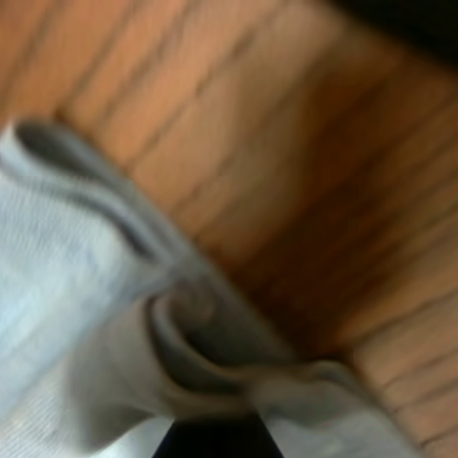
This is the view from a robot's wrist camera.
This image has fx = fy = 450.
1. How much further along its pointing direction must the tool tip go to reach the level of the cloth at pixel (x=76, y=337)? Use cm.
about 1.0 cm
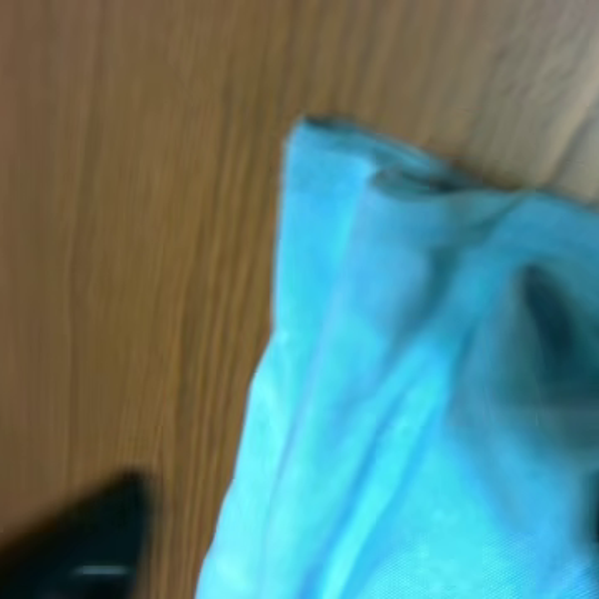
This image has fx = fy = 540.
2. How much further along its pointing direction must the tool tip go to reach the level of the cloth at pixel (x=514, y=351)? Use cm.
about 5.0 cm
